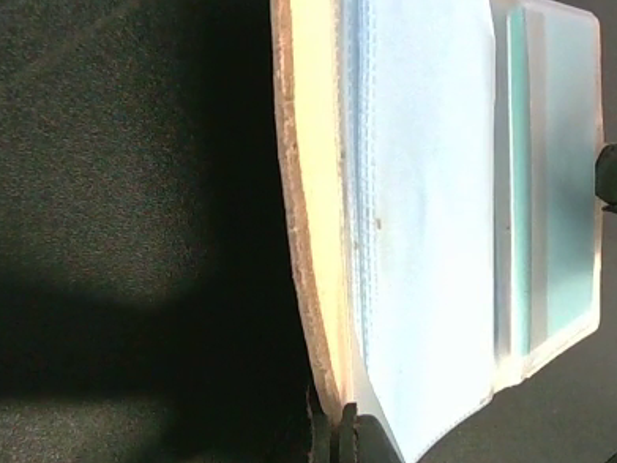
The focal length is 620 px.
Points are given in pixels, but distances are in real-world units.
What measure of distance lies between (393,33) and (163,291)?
2.20 inches

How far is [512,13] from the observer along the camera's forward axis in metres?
0.138

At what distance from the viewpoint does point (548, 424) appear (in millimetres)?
197

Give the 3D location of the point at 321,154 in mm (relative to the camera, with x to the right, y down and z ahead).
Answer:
(2, -11, 92)

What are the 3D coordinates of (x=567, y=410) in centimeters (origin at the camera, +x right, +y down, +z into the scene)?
(8.9, 6.1, 20.8)

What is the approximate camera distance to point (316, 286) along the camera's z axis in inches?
3.58

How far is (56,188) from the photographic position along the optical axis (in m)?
0.083

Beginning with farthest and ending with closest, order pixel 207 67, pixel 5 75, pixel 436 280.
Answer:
pixel 436 280 > pixel 207 67 > pixel 5 75

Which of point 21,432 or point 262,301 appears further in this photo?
point 262,301

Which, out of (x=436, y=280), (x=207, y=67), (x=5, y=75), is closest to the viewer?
(x=5, y=75)

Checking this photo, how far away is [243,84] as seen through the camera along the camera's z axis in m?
0.104

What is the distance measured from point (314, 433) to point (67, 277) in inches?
1.56

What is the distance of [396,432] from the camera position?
0.111 m

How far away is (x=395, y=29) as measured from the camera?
0.337 ft

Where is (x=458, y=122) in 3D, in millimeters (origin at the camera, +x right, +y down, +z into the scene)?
(30, -22, 123)

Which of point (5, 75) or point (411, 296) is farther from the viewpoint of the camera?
point (411, 296)

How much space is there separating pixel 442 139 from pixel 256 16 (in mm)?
41

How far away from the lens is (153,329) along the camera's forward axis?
0.095 m

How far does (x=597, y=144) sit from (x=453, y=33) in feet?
0.304

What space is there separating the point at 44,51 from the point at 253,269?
47mm

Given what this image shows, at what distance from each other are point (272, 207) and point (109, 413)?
4.2 cm

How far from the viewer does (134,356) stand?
9.3 centimetres

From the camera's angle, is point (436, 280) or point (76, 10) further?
point (436, 280)
